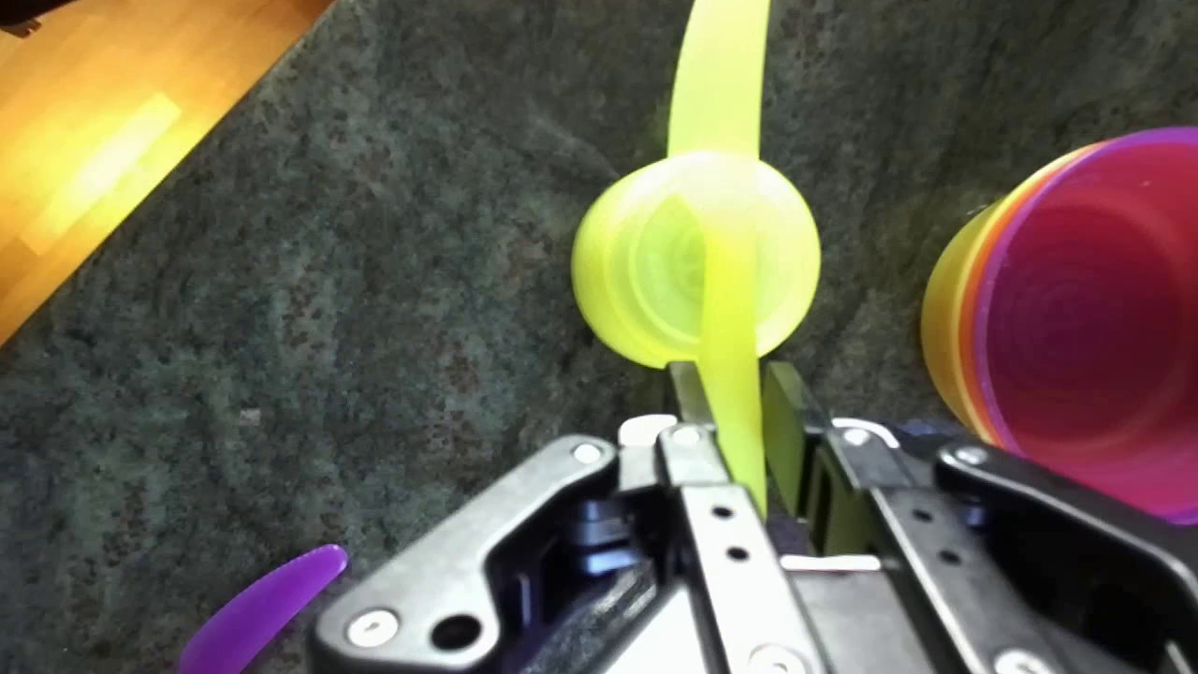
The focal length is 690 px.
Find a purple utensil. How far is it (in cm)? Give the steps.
Position in the image: (263, 608)
Endpoints: (242, 591), (280, 630)
Apparent span = sqrt((280 - 242)^2 + (630 - 591)^2) = 54 px
Actual span: about 2.1 cm
Distance from the camera = focal length * actual span / apparent span = 690 * 2.1 / 54 = 26.8 cm
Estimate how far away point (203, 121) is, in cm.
112.2
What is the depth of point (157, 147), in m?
1.122
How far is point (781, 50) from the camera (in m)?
0.254
